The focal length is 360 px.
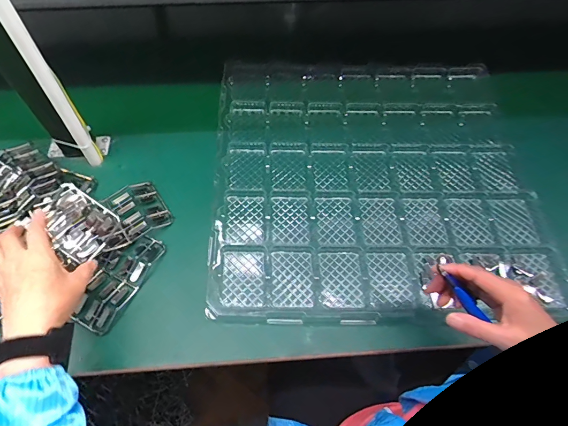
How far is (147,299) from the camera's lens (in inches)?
19.36

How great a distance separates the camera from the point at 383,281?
528mm

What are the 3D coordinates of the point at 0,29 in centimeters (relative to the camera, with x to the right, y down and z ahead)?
(-32.5, -21.0, 39.3)

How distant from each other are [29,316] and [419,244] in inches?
19.94

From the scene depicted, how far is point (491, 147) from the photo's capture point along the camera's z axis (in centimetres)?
64.7

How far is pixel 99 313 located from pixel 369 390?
0.488 meters

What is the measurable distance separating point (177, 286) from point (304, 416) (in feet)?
1.164

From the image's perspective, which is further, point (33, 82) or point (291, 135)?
point (291, 135)

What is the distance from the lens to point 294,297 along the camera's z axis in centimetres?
50.8

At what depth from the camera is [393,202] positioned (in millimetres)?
591

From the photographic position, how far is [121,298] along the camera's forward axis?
478 millimetres

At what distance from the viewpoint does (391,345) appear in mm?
484

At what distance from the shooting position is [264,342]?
1.581 feet

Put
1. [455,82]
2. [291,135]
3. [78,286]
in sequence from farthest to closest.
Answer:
1. [455,82]
2. [291,135]
3. [78,286]

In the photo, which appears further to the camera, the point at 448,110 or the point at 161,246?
the point at 448,110

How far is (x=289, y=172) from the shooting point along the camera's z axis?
60.8 centimetres

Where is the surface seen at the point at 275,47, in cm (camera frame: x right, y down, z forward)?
(-2.9, -57.7, 124.7)

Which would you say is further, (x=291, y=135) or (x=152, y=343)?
(x=291, y=135)

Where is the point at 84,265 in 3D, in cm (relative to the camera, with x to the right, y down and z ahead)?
(-24.4, 6.4, 42.4)

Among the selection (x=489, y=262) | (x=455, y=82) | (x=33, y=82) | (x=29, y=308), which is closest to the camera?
(x=29, y=308)

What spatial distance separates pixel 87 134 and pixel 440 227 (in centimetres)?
57.8

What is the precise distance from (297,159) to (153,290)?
0.315 meters

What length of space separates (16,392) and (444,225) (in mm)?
575
